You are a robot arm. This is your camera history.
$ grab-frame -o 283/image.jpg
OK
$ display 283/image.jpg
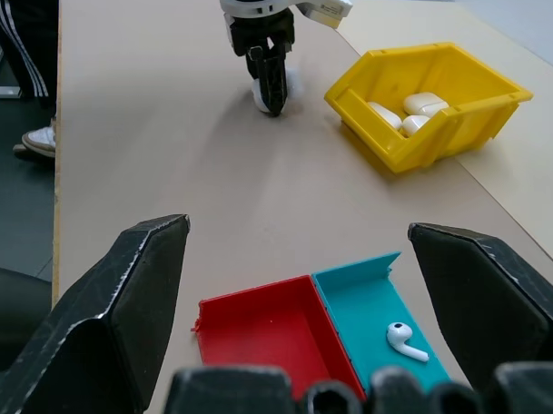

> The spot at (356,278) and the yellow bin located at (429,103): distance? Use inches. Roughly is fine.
10
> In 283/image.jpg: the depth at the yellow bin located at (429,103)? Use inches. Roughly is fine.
16
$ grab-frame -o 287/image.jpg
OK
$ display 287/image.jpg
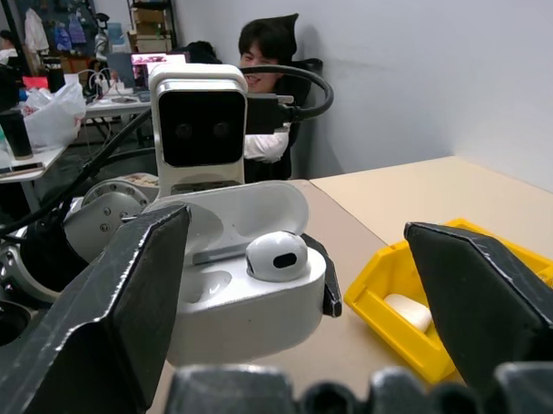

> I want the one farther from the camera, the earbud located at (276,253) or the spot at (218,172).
spot at (218,172)
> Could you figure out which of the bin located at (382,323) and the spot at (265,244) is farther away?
bin located at (382,323)
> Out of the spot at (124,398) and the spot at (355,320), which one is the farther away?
spot at (355,320)
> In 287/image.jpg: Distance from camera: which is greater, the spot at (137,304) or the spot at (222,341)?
spot at (222,341)
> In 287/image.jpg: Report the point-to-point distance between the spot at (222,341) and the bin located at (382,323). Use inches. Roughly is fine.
10
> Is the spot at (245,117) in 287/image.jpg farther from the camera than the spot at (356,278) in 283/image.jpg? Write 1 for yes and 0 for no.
0
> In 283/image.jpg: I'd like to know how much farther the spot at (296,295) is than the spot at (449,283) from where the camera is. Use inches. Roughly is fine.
6
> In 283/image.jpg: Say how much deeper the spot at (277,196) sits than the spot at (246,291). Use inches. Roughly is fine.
4
